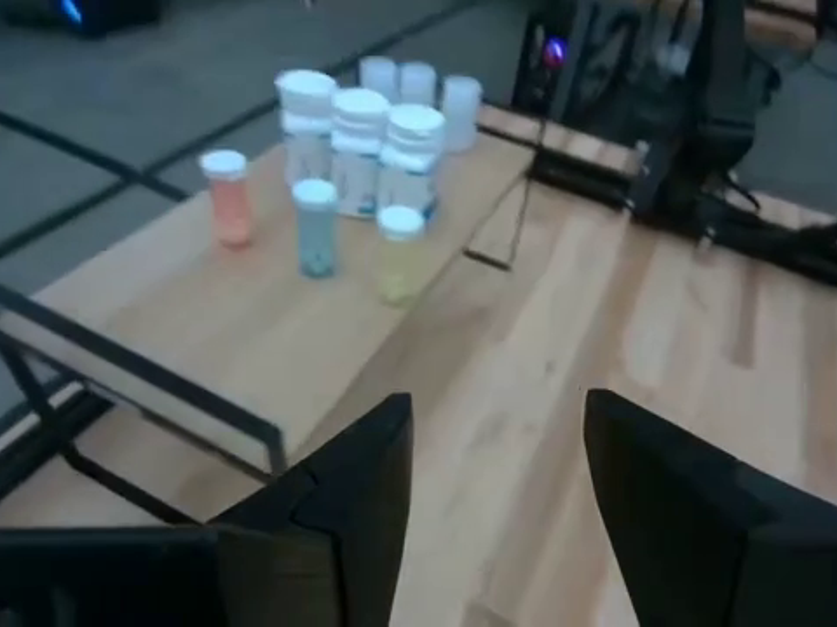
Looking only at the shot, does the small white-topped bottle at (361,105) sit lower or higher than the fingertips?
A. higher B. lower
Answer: A.
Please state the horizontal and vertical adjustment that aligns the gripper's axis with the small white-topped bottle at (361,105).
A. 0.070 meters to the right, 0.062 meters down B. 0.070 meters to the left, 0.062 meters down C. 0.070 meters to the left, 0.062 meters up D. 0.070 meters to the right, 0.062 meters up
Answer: C.
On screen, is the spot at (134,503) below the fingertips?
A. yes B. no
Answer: A.
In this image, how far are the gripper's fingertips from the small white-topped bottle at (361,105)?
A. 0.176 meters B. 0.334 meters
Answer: B.
